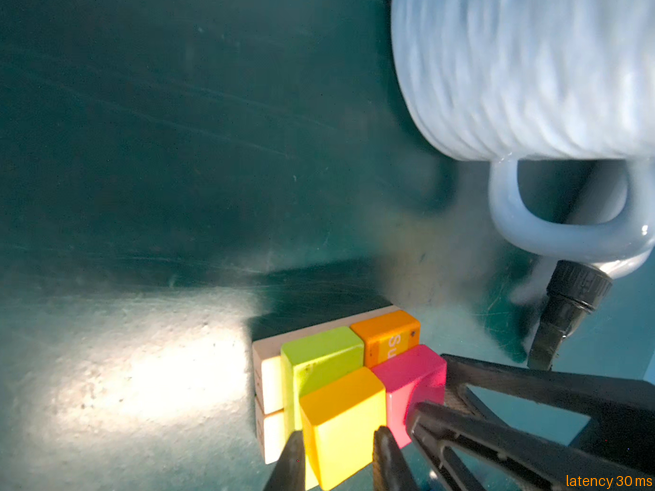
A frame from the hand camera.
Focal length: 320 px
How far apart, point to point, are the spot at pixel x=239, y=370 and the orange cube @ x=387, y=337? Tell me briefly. approx 6.3 cm
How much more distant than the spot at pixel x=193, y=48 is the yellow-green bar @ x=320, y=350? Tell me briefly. Estimated 2.2 cm.
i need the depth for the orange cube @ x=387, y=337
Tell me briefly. About 13.0 cm from the camera.
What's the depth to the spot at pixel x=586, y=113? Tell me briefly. 8.1 cm from the camera.
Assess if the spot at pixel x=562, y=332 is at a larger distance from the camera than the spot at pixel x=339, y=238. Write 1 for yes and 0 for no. 1
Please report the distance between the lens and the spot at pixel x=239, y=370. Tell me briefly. 13.4 cm, roughly.
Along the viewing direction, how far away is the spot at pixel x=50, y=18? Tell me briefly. Close to 8.4 cm.
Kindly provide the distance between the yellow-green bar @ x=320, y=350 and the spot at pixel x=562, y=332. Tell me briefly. Estimated: 16.7 cm.
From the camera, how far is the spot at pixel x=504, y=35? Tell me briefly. Roughly 8.6 cm.
